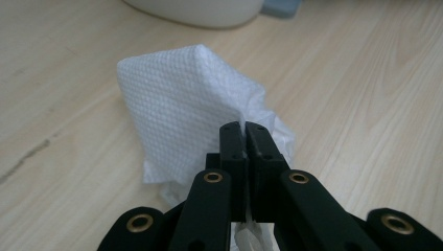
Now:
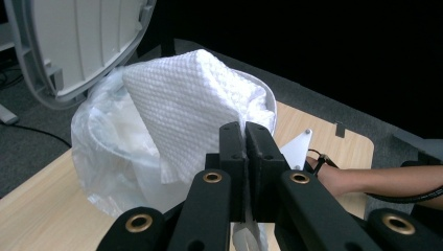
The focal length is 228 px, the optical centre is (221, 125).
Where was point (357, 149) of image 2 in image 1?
out of view
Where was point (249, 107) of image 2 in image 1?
moved
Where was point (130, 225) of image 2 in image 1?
on the gripper
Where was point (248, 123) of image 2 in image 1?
moved
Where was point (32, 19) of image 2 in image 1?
out of view
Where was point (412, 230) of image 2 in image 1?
on the gripper
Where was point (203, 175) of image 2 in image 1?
on the gripper
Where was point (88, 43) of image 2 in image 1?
out of view
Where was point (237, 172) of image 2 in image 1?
on the gripper
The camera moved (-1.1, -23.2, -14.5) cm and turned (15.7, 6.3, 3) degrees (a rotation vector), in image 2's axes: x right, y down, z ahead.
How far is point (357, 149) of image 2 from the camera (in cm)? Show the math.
In image 1: out of view, so can't triangulate
Depth ≈ 55.3 cm
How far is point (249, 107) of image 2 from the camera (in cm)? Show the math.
In image 1: it moved, so can't triangulate
Depth ≈ 14.0 cm
